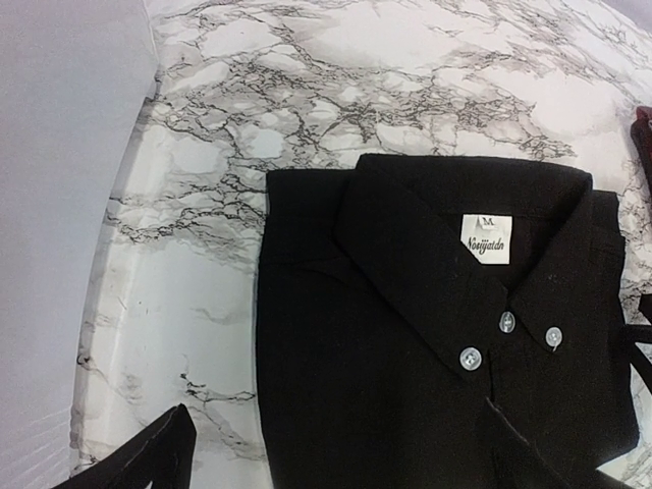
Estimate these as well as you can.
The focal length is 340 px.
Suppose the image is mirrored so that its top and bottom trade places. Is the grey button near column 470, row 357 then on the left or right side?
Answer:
Right
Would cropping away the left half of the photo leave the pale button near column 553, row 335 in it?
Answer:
Yes
